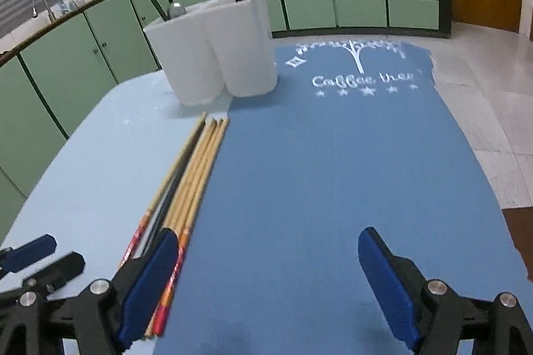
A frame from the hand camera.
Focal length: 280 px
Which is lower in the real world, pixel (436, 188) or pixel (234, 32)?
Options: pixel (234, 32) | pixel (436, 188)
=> pixel (436, 188)
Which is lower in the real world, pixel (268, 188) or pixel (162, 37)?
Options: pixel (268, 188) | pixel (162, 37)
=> pixel (268, 188)
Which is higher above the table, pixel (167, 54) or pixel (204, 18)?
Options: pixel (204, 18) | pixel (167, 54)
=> pixel (204, 18)
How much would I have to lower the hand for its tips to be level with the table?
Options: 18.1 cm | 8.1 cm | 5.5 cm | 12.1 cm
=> 5.5 cm
